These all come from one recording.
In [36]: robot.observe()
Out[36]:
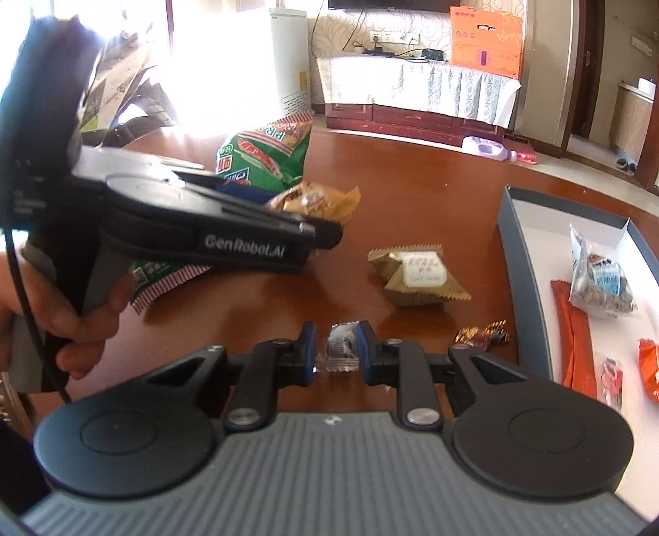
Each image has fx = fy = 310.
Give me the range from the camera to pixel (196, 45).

Approximately 1.590 m.

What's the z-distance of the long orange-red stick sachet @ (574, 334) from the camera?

Approximately 0.154 m.

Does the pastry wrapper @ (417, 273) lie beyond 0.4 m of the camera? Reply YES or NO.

NO.

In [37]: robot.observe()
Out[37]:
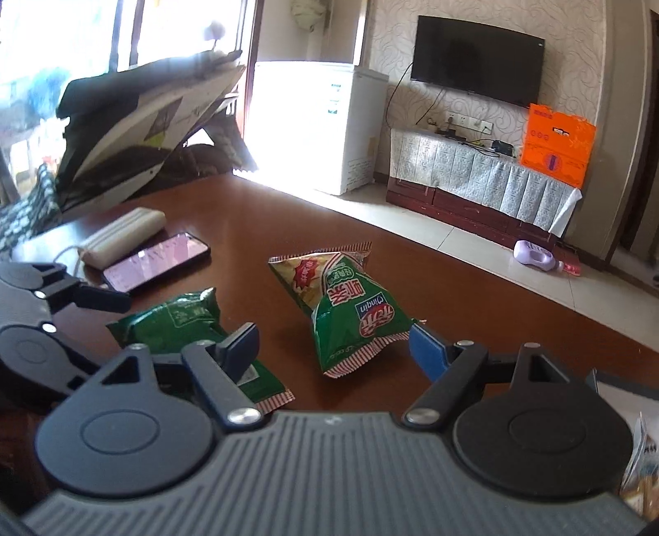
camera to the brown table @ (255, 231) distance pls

Approximately 0.473 m.

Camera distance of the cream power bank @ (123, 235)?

Approximately 0.368 m.

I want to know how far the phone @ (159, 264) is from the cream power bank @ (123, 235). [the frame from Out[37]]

Approximately 0.096 m.

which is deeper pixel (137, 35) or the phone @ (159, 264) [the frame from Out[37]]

Pixel (137, 35).

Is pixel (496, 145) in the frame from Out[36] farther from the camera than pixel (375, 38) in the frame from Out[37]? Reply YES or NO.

NO.

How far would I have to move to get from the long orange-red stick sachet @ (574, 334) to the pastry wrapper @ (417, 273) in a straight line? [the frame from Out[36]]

Approximately 0.123 m.

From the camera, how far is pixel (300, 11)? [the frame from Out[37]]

Approximately 1.917 m.

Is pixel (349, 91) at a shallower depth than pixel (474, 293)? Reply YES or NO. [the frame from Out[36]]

NO.

